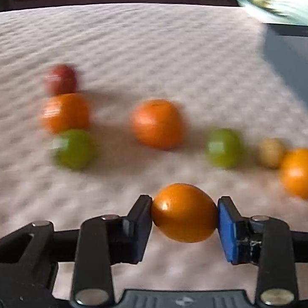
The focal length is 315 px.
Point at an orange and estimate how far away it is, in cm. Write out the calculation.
Position in the image: (184, 212)
Endpoints: (184, 183), (184, 242)
Span in pixels = 242 − 183 = 59 px
Physical span ≈ 2.8 cm
Distance from the camera = focal length × physical span ÷ span in pixels = 315 × 2.8 ÷ 59 = 14.9 cm
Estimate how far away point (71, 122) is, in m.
0.22
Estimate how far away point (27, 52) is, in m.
0.35
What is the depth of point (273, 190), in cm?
21.1
